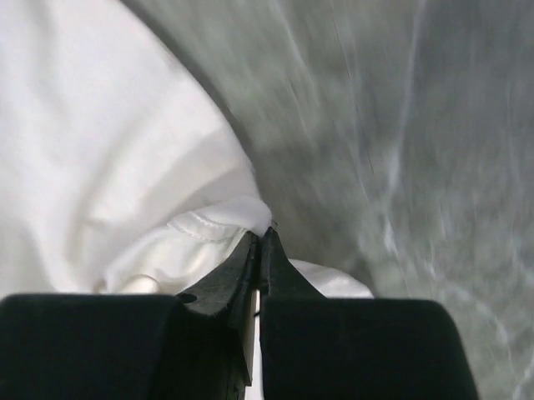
State the lateral offset of the cloth at pixel x=128, y=192 with respect to the gripper tips. (Unit: inches) left: 3
Along the gripper's forward direction, how far do the fingertips have left to the cloth at pixel x=128, y=192 (inches)? 2
